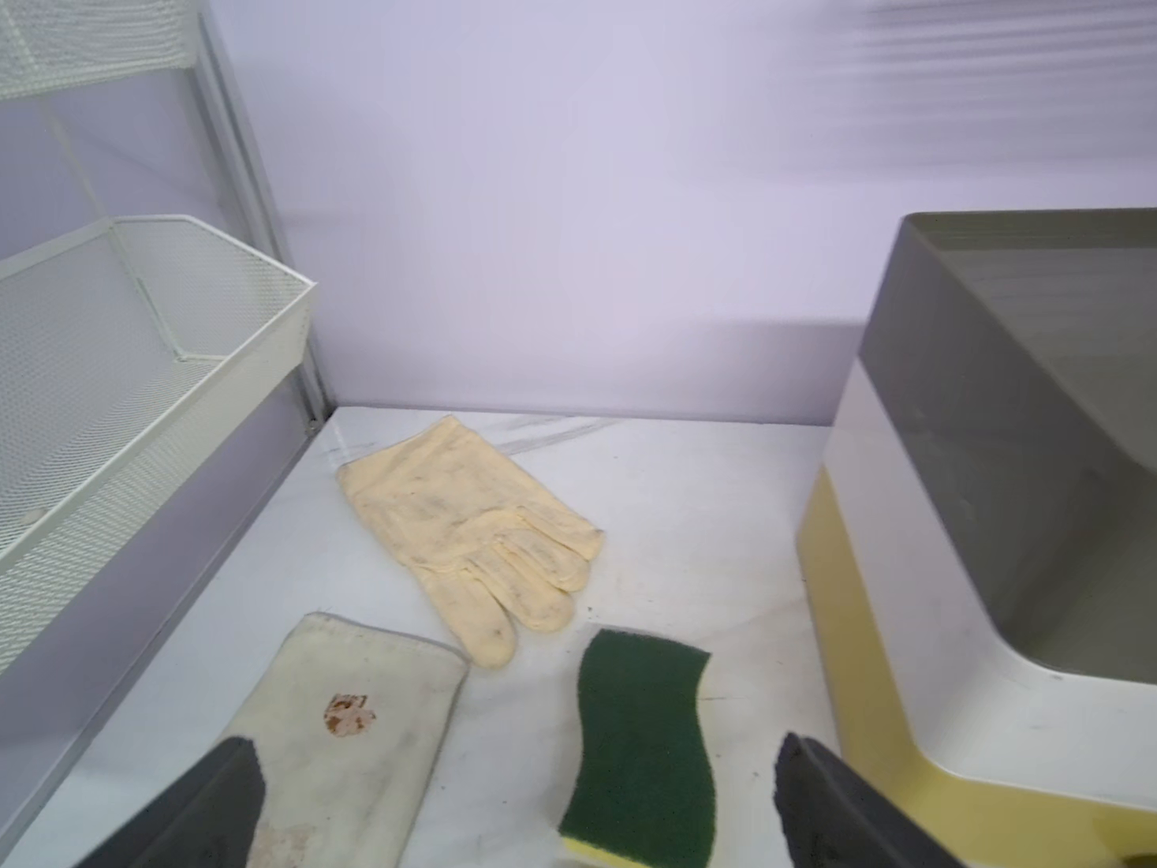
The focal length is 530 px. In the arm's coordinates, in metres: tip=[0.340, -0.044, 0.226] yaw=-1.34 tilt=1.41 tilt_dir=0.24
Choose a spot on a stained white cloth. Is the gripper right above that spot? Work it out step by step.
Stained white cloth: at (345, 753)
Spot straight below the gripper: below the picture
Error right in the picture ≈ -0.117 m
Error up in the picture ≈ 0.108 m
Picture right, in the arm's axes = (cos(yaw), sin(yaw)) = (cos(-1.34), sin(-1.34)) = (0.229, -0.973)
Picture up, in the arm's axes = (-sin(yaw), cos(yaw)) = (0.973, 0.229)
Move = error right · picture right + error up · picture up = -0.117 · (0.229, -0.973) + 0.108 · (0.973, 0.229) = (0.078, 0.139) m
Goal = tip + move = (0.340, -0.044) + (0.078, 0.139) = (0.418, 0.095) m
Distance to move = √(0.078² + 0.139²) = 0.159 m
Lined up (within 0.02 m)? 0.159 ≥ 0.02, so no
